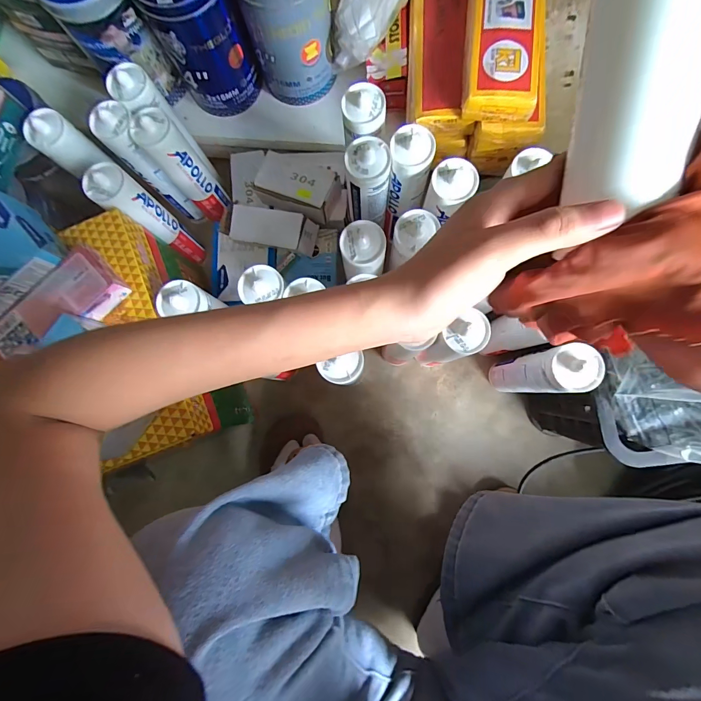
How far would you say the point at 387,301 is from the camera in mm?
181

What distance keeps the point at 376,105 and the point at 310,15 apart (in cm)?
17.2

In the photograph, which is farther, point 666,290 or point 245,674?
point 666,290

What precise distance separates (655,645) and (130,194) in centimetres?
60.4

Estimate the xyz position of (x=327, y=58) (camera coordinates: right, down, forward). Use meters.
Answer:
(-0.033, -0.420, 0.510)

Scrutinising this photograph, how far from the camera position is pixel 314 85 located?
0.525 m

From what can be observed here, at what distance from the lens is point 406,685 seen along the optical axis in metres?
0.328

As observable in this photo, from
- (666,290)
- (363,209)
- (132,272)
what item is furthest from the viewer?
(363,209)

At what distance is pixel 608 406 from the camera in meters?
0.367

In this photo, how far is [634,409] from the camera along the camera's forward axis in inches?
14.02

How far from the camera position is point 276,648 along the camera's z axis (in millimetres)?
157

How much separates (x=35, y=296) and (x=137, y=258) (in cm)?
10.5

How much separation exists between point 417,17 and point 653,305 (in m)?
0.494

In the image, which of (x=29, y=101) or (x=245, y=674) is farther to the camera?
(x=29, y=101)

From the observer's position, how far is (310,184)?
500 mm

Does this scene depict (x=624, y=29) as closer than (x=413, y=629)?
Yes

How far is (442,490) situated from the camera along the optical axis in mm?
539

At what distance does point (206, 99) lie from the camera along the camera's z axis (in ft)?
1.725

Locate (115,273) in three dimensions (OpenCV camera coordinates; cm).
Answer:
(-25.0, -8.2, 37.7)

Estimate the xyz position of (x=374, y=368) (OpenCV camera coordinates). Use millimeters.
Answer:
(38, 29, 571)

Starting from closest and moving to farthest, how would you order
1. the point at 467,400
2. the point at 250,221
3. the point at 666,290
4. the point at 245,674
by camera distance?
the point at 245,674 → the point at 666,290 → the point at 250,221 → the point at 467,400

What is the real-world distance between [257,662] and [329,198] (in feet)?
1.631

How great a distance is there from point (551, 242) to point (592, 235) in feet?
0.058
